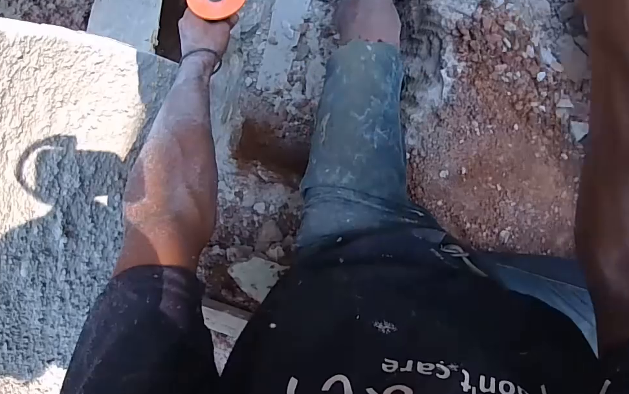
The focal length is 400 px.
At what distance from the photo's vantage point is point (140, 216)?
27.8 centimetres

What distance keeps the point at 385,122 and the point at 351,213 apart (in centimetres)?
12.8

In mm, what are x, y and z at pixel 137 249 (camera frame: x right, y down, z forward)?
(-119, 33, 248)

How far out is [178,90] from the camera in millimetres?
407

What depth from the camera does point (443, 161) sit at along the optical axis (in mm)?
594

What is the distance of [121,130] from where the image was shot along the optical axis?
0.398m

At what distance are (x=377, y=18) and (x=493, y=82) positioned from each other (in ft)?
0.694

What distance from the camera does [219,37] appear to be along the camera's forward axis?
1.564ft

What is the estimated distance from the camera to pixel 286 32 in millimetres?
1087

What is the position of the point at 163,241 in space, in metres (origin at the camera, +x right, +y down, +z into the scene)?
(-0.101, 0.029, 0.252)

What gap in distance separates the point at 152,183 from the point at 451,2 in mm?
565

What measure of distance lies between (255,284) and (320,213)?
186mm

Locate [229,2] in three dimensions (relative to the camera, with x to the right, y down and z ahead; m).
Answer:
(-0.108, -0.253, 0.462)

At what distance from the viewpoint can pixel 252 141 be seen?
112.9 cm

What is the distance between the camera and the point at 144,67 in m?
0.392

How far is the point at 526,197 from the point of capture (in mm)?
555
